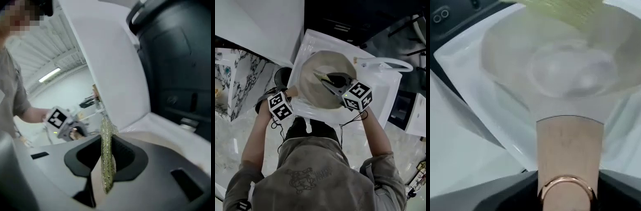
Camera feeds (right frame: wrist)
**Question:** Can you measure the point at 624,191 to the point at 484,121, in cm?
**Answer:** 18 cm

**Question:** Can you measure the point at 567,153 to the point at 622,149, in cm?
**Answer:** 12 cm

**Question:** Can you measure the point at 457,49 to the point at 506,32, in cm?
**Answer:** 12 cm

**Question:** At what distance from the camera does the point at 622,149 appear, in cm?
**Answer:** 15 cm

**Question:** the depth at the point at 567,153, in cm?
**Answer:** 9 cm

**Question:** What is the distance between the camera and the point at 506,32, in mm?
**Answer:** 248 mm

